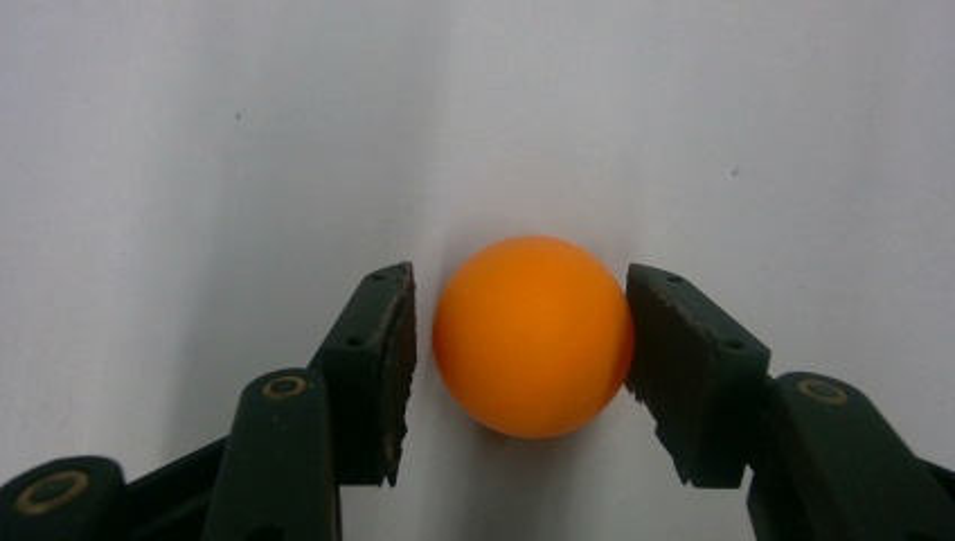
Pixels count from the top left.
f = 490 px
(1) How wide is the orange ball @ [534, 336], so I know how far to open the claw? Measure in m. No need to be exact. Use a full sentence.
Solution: In reality, the orange ball @ [534, 336] is 0.03 meters wide.
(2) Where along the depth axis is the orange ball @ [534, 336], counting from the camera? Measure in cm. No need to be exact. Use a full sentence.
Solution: Measured from the camera, the orange ball @ [534, 336] is 8 centimeters away.
